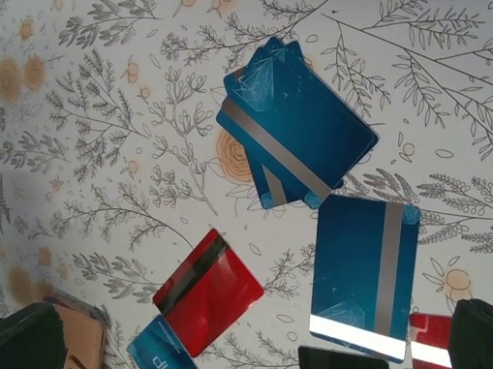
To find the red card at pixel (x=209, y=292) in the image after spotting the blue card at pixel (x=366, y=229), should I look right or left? Left
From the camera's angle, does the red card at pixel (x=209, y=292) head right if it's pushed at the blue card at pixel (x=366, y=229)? Yes
